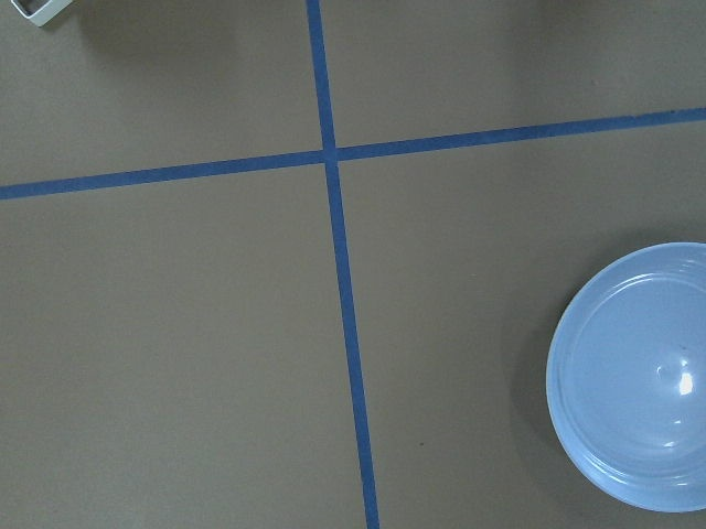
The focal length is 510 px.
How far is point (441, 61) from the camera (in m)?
0.389
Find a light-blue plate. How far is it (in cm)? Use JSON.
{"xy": [626, 366], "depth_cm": 40.0}
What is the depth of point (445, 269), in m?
0.396
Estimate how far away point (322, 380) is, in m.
0.397
